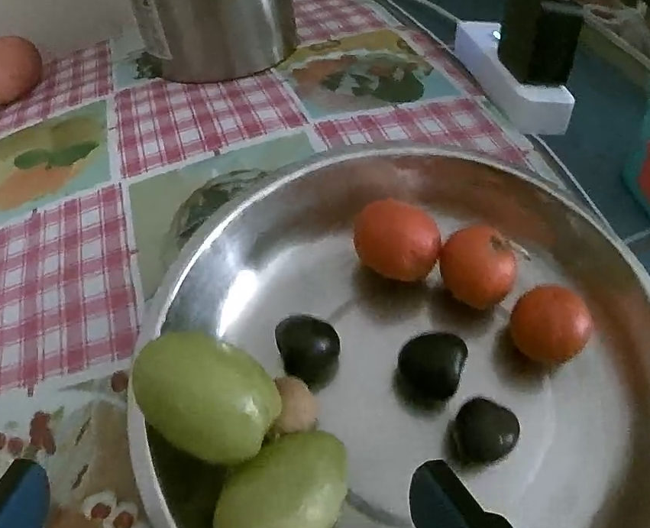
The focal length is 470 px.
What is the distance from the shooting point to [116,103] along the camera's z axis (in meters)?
0.325

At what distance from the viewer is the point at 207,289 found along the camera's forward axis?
196 mm

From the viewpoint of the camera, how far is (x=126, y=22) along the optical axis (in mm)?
410

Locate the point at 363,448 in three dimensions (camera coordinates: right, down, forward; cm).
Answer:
(1.7, 7.2, 17.6)

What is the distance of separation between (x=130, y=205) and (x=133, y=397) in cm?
14.0

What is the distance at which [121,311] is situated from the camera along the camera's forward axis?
21.4 cm

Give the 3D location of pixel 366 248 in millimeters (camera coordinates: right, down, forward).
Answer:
(18, -7, 204)

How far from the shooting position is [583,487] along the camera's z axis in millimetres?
161

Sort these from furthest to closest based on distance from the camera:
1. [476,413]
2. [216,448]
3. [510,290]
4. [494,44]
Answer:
[494,44] > [510,290] > [476,413] > [216,448]

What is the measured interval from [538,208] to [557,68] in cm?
12.5

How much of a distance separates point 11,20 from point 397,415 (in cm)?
48.9

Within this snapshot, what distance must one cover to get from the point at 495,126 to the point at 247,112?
16.6 cm

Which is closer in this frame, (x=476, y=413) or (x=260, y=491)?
(x=260, y=491)

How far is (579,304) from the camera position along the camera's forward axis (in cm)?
17.9

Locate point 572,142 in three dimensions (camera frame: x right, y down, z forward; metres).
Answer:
(0.179, -0.090, 0.295)

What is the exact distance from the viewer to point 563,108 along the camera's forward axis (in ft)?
0.930

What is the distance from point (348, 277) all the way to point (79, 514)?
0.162 metres

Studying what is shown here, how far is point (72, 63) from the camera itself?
1.273 feet

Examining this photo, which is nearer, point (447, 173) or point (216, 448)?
point (216, 448)

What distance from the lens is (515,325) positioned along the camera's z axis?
187 mm

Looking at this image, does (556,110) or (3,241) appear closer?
(3,241)

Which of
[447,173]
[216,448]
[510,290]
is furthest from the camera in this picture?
[447,173]

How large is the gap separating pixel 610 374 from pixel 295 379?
0.485 feet
